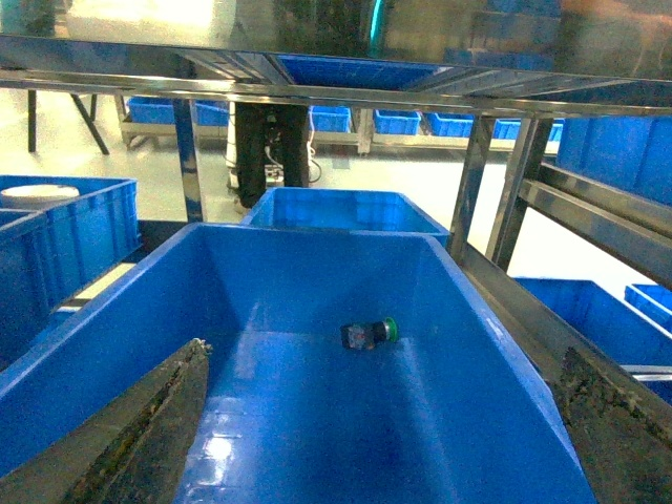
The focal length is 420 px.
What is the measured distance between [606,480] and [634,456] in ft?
0.036

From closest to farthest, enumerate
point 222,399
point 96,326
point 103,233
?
point 96,326 < point 222,399 < point 103,233

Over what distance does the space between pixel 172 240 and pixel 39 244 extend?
254 mm

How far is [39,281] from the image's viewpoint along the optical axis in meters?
0.615

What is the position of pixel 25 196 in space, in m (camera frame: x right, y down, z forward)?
(-0.658, -0.129, 0.864)

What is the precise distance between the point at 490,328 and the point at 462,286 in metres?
0.092

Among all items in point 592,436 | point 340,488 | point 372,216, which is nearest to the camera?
point 592,436

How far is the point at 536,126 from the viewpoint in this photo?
2.880ft

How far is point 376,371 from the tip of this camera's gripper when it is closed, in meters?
0.487

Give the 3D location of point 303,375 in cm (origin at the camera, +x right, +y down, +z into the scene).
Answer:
(-5.2, 15.5, 55.6)

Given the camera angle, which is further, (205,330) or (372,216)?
(372,216)

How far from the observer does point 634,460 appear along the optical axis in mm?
75

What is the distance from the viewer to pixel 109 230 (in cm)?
87.4

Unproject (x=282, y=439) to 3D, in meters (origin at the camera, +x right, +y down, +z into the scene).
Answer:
(-0.066, 0.196, 0.454)

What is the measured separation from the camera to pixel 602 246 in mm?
730

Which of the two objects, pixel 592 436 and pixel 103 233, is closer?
pixel 592 436

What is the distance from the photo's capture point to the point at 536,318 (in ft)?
2.352

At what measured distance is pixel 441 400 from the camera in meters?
0.459

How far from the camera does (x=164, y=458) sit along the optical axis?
0.079 metres

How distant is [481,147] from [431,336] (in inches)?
23.37

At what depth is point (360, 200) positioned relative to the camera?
3.366 feet

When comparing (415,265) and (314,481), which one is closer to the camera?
(314,481)

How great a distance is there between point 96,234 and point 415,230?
62.5 centimetres

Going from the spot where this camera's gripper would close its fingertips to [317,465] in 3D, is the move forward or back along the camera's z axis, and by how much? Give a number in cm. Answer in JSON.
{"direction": "forward", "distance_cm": 32.4}

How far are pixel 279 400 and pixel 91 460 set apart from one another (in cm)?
47.0

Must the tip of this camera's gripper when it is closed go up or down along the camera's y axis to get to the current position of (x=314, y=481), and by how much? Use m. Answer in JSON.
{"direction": "down", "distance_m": 0.195}

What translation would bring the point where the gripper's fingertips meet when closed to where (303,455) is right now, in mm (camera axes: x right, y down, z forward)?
(-50, 183, 335)
